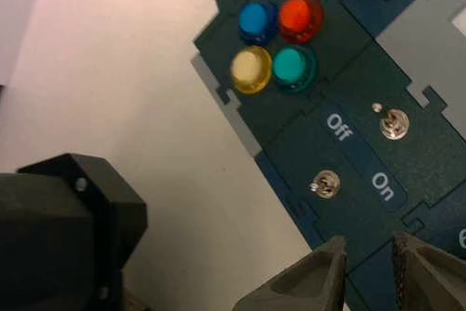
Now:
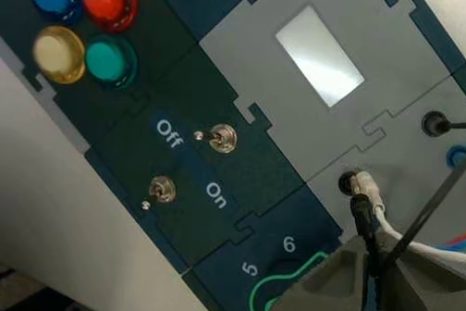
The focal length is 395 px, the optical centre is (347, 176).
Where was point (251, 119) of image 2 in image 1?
[425, 103]
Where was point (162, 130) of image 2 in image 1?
[332, 124]
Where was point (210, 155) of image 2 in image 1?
[378, 145]
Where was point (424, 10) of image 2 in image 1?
out of view
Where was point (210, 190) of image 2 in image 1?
[376, 181]
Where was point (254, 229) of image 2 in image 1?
[424, 222]
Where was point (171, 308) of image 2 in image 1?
out of view
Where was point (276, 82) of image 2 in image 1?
[452, 63]
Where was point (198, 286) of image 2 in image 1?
[353, 296]
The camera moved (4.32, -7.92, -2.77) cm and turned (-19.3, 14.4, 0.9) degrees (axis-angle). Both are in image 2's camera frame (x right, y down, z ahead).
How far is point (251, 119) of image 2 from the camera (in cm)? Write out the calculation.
In image 1: (425, 103)
Lens distortion: small
Without the rotation = (425, 103) rotated by (19.3, -14.4, -0.9) degrees = (325, -48)
Disparity in y = -48 - 119 = -167 px
Pixels from centre = -48 - 176 = -224 px
Depth = (focal length * move down - pixels from centre * move ahead) / disparity = (395 * (-7.92) - (-224) * (-2.77)) / (-167) = (-3128.4 - 620.48) / (-167) = -3748.88 / (-167) = 22.4 cm
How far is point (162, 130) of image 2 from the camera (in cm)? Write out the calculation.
In image 1: (332, 124)
Lens distortion: small
Without the rotation = (332, 124) rotated by (19.3, -14.4, -0.9) degrees = (219, -29)
Disparity in y = -29 - 130 = -159 px
Pixels from centre = -29 - 176 = -205 px
Depth = (focal length * move down - pixels from centre * move ahead) / disparity = (395 * (-7.92) - (-205) * (-2.77)) / (-159) = (-3128.4 - 567.85) / (-159) = -3696.25 / (-159) = 23.2 cm
